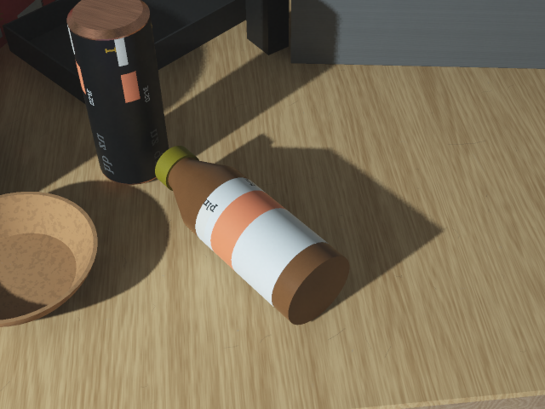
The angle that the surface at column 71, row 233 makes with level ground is 52°.
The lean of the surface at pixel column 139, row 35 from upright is 1°.
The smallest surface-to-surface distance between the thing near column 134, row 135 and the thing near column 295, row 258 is 16 mm.
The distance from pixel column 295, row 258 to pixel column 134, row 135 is 157 mm.
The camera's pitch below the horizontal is 46°.
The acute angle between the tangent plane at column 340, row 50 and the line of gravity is 0°.
